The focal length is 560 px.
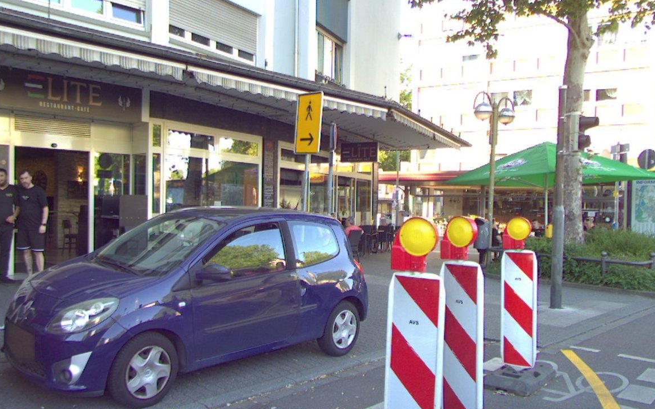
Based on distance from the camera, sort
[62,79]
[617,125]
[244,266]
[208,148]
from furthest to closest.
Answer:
[617,125]
[208,148]
[62,79]
[244,266]

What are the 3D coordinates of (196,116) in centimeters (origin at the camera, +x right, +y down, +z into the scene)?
(-277, -179, 1159)

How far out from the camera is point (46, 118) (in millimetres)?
9725

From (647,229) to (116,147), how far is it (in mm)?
11976

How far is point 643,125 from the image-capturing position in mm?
31294

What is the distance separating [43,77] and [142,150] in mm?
2272

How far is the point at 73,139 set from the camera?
33.1 feet

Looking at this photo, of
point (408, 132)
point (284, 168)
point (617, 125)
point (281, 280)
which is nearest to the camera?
point (281, 280)

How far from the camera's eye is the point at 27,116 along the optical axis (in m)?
9.48

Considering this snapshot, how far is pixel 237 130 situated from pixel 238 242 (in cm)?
650

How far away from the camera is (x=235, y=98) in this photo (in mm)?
11409

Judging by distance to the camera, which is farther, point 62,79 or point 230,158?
point 230,158

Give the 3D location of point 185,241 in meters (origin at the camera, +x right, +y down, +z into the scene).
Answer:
(-1.23, 0.31, 4.71)

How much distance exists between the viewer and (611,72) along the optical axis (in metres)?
31.9

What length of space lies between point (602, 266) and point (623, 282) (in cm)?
45

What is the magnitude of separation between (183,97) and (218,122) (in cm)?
114

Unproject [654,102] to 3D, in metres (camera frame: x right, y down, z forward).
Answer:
(16.58, -5.04, 31.07)

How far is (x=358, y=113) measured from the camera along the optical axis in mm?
14265

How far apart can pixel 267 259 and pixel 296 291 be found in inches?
21.1

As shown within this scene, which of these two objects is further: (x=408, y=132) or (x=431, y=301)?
(x=408, y=132)

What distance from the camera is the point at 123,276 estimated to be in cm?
421

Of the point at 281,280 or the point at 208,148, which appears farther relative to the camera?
the point at 208,148

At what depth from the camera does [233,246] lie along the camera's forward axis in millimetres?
5928
